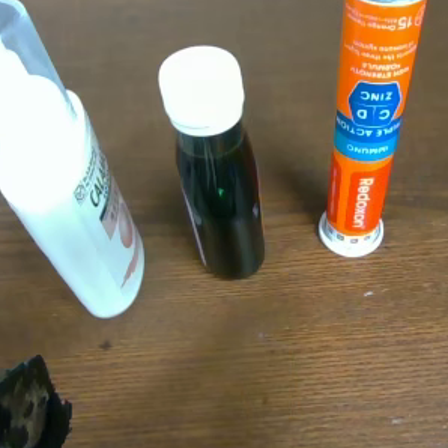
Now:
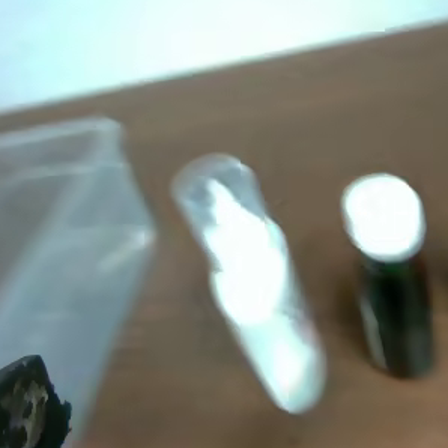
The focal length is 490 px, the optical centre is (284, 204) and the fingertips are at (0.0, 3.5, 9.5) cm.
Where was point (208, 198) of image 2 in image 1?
out of view
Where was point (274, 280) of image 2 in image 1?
[72, 160]
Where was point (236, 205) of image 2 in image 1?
[13, 58]
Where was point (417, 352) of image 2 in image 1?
[241, 247]
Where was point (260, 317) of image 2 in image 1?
[52, 205]
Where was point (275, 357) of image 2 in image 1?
[76, 253]
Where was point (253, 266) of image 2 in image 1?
[38, 139]
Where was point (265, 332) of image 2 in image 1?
[59, 223]
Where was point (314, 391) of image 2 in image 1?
[130, 293]
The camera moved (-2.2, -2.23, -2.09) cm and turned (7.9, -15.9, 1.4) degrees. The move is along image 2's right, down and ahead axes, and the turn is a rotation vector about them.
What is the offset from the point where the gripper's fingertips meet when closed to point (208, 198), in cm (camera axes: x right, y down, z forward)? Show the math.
In image 1: out of view, so can't triangulate
Depth ≈ 19.4 cm
Right of the camera = (x − centre x) × depth ÷ focal length = (208 − 284) × 19.4 ÷ 490 = -3.0 cm
Down from the camera = (y − centre y) × depth ÷ focal length = (198 − 204) × 19.4 ÷ 490 = -0.2 cm
Offset = (right, down, depth) − fingertips = (-3.0, -0.2, 19.4) − (0.0, 3.5, 9.5) = (-3.0, -3.7, 9.9) cm
Would closing now pinch that exact spot? no
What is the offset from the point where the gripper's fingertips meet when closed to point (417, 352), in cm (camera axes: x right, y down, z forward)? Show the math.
In image 1: (241, 247)
Lens distortion: small
Without the rotation = (241, 247) rotated by (-7.9, 15.9, -1.4) degrees = (381, 317)
Parallax in x = 381 − 417 = -36 px
Pixels from centre = 381 − 284 = 97 px
Depth = (focal length × move right − pixels from centre × move ahead) ÷ parallax = (490 × (-2.2) − 97 × (-2.09)) ÷ (-36) = (-1078 − (-202.73)) ÷ (-36) = -875.27 ÷ (-36) = 24.3 cm
Right of the camera = (x − centre x) × depth ÷ focal length = (417 − 284) × 24.3 ÷ 490 = 6.6 cm
Down from the camera = (y − centre y) × depth ÷ focal length = (352 − 204) × 24.3 ÷ 490 = 7.3 cm
Offset = (right, down, depth) − fingertips = (6.6, 7.3, 24.3) − (0.0, 3.5, 9.5) = (6.6, 3.8, 14.8) cm
Would closing now pinch that exact spot? no
